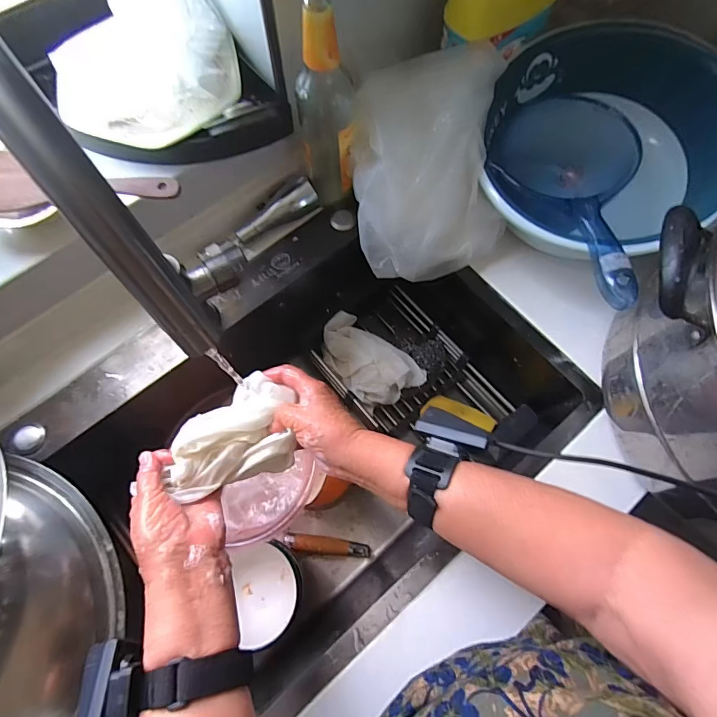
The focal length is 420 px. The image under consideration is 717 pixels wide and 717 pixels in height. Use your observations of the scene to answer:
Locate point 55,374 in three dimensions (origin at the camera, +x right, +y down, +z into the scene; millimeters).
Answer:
(-365, 19, 509)

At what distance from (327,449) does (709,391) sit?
30.7 centimetres

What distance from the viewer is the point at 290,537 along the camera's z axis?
0.604 m

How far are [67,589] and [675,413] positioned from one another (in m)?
0.588

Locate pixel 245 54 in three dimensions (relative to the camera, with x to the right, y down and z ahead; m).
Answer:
(-0.133, -0.355, 0.496)

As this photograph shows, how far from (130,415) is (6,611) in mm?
250

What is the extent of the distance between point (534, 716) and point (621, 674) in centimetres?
9.4

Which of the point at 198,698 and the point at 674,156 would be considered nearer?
the point at 198,698

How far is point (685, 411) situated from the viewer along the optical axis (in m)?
0.358

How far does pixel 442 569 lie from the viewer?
0.446 metres

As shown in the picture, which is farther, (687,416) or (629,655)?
(687,416)

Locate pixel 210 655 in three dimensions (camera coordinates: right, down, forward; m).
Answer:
(-0.103, 0.206, 0.294)

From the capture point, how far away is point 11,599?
393mm

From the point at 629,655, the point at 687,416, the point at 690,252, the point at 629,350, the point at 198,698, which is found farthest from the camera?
the point at 629,350

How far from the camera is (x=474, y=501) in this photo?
0.309m

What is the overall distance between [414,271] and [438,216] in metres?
0.075

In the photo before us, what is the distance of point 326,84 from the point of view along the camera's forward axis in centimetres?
44.5

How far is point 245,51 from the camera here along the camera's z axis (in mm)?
494

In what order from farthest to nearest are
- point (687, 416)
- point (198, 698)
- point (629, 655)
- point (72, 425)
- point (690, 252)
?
point (72, 425), point (687, 416), point (690, 252), point (198, 698), point (629, 655)

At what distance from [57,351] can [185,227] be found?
0.704 feet

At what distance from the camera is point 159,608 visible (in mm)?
304

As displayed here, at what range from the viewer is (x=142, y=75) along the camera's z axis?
0.472 m

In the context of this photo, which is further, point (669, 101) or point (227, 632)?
point (669, 101)
